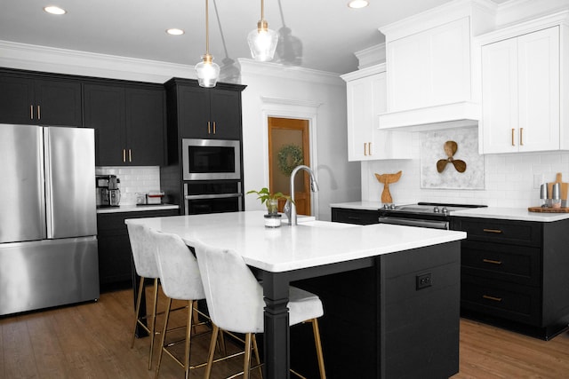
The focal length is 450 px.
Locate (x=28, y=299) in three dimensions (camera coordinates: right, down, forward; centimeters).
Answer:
(-239, 103, 420)

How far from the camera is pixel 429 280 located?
2.31 meters

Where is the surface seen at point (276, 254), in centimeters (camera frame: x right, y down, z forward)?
(-4, 28, 193)

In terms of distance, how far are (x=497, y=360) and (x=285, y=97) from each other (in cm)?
434

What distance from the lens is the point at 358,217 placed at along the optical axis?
16.3 feet

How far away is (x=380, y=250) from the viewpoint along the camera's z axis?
205 cm

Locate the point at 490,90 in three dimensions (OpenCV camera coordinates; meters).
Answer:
(1.81, -0.87, 3.94)

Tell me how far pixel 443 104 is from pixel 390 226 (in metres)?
1.84

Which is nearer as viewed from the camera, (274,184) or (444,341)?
(444,341)

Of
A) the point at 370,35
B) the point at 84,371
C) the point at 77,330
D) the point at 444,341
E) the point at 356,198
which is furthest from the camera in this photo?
the point at 356,198

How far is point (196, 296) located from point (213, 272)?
2.01 feet

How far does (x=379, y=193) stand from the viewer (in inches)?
220

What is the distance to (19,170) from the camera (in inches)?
163

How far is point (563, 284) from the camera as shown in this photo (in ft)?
11.6

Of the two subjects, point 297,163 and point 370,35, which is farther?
point 297,163

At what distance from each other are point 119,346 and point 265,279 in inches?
81.4

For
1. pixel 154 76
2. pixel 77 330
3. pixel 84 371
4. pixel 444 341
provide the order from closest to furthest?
1. pixel 444 341
2. pixel 84 371
3. pixel 77 330
4. pixel 154 76

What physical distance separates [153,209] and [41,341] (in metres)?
1.91

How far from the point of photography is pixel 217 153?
5.50m

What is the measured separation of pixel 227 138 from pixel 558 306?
12.8ft

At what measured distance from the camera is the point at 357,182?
7.20 metres

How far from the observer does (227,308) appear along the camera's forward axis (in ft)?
6.45

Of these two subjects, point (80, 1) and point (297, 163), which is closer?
point (80, 1)
